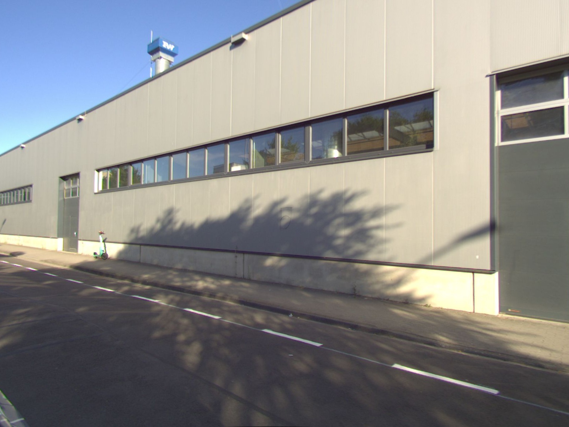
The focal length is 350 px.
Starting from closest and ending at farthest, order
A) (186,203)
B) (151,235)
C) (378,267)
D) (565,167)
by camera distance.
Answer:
(565,167) → (378,267) → (186,203) → (151,235)

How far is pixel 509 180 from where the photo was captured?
6.58 metres

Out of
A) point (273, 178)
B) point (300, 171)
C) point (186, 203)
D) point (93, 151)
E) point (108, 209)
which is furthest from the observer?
point (93, 151)

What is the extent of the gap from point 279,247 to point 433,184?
13.6 ft

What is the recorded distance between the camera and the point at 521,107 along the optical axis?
6.58 metres

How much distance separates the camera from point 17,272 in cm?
999

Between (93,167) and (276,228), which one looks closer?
(276,228)

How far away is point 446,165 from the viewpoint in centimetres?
702

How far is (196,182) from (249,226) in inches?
116

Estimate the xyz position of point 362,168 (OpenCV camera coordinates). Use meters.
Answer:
(1.76, -1.00, 8.12)

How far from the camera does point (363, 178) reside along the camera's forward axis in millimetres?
8089

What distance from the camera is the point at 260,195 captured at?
1008 cm

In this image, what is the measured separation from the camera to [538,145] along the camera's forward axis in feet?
20.9

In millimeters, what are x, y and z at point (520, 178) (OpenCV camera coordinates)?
(4169, -604, 6474)

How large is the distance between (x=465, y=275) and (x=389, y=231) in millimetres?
1638

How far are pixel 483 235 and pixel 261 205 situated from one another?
5.47 meters

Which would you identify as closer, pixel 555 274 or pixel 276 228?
pixel 555 274

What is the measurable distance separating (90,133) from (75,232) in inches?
216

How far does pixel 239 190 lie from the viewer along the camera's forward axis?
10.6 m

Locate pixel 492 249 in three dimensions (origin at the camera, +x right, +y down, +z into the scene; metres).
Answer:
(3.69, 0.63, 6.49)

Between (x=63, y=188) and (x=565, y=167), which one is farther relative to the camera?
(x=63, y=188)

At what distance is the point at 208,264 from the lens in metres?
11.5

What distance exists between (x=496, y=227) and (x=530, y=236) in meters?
0.54
